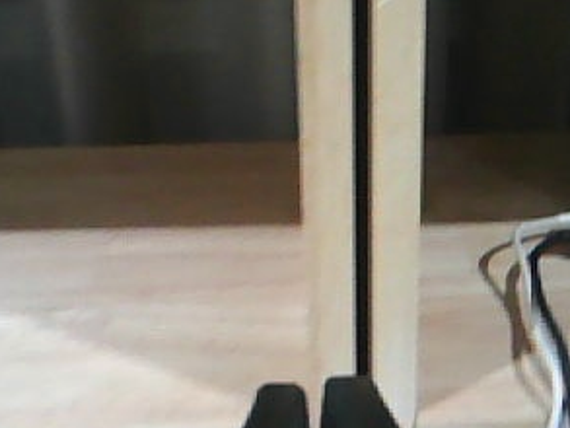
What's the z-distance of the spot at pixel 234,205 from the camera? Reply in plain English. -> Its depth is about 567 mm.
I'd like the distance from the camera to the spot at pixel 6,296. Reply in plain English. -> It's 481 mm away.
i need the depth for the spot at pixel 135,207
Reply in plain English. -> That's 570 mm.
Give me the range from the camera to the spot at pixel 146,388. Reply in plain English. -> Depth: 409 mm.
Which one is closer up, the spot at pixel 72,304 or the spot at pixel 98,160? Reply in plain English. -> It looks like the spot at pixel 72,304 is nearer.
